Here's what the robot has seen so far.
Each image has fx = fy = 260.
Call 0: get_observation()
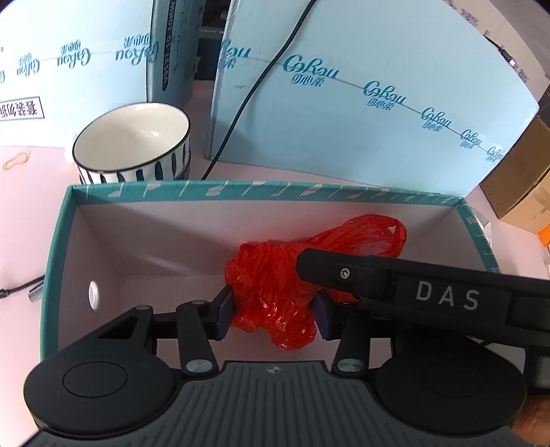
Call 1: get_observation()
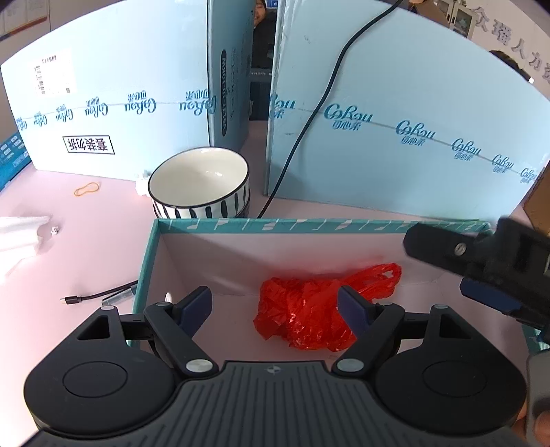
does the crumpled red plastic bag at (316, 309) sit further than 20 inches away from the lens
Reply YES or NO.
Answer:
NO
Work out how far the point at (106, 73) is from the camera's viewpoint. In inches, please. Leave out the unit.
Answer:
8.8
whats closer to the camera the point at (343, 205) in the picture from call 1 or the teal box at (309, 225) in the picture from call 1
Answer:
teal box at (309, 225) in the picture from call 1
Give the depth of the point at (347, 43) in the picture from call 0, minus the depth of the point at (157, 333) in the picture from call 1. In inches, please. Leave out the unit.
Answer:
4.3
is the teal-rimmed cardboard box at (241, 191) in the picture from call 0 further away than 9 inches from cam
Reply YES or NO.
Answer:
NO
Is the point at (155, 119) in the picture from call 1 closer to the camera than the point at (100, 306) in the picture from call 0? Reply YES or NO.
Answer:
NO
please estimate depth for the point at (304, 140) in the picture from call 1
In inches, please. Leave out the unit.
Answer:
11.0
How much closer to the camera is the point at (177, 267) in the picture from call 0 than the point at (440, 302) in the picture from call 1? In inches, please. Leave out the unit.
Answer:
2.8
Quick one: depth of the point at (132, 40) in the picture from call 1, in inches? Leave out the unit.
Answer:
7.6
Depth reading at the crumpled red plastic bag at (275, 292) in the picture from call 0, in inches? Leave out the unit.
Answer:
5.9
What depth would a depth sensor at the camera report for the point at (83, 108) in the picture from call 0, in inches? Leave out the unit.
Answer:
8.2
